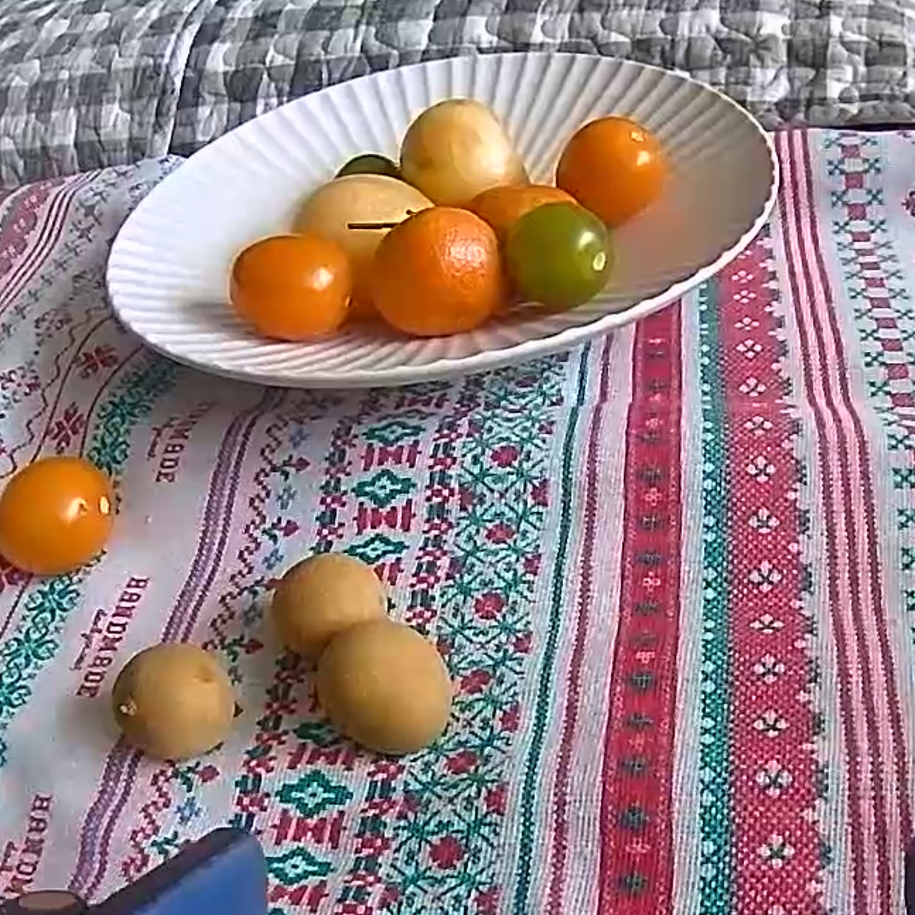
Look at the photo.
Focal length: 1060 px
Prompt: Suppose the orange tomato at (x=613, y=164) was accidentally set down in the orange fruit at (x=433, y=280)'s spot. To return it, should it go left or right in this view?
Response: Right.

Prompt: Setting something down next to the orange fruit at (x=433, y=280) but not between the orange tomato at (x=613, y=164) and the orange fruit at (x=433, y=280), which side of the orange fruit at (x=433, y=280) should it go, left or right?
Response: Left.

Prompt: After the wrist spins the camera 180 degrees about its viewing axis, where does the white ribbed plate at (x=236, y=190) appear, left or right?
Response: Right.

